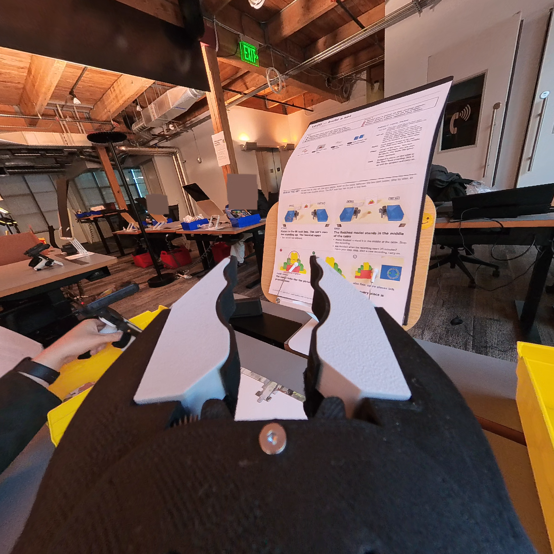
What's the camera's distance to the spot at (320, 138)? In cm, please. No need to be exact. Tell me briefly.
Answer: From the lens, the spot at (320, 138) is about 50 cm away.
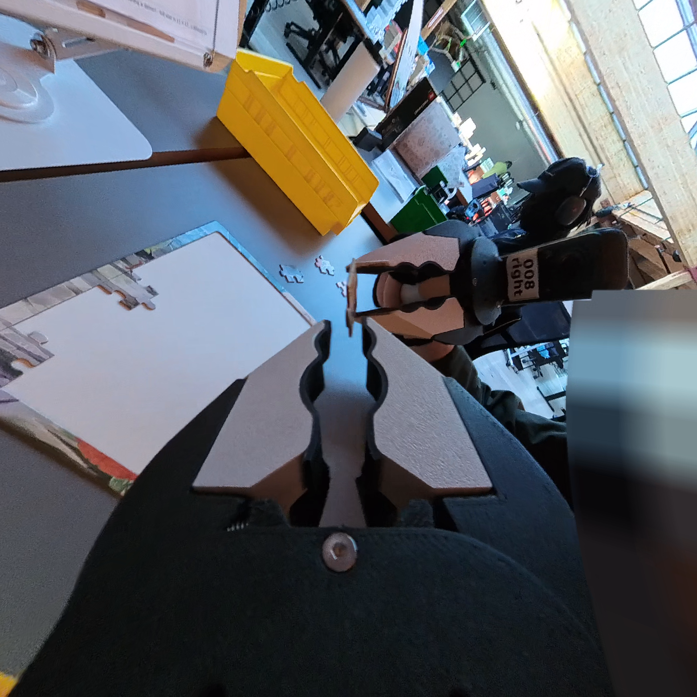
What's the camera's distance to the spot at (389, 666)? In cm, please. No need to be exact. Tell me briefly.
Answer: From the lens, the spot at (389, 666) is about 4 cm away.
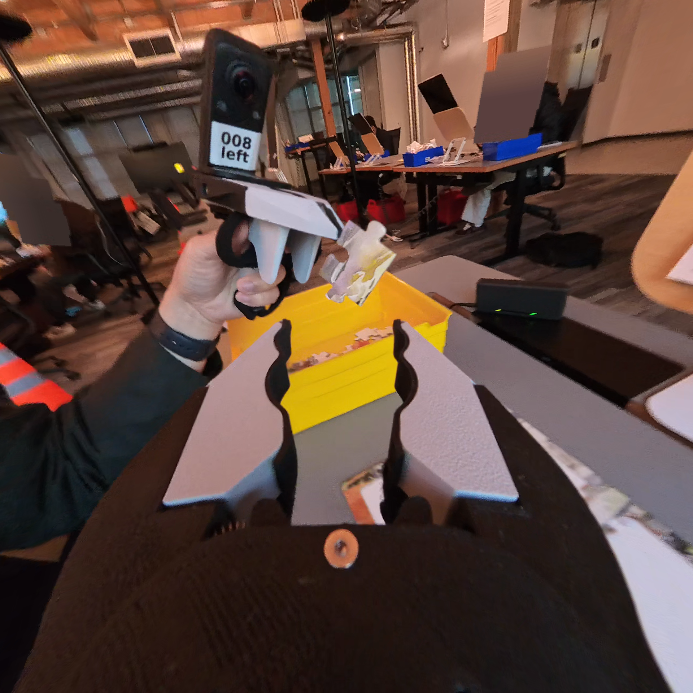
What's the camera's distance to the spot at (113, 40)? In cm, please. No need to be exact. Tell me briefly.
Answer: From the lens, the spot at (113, 40) is about 415 cm away.
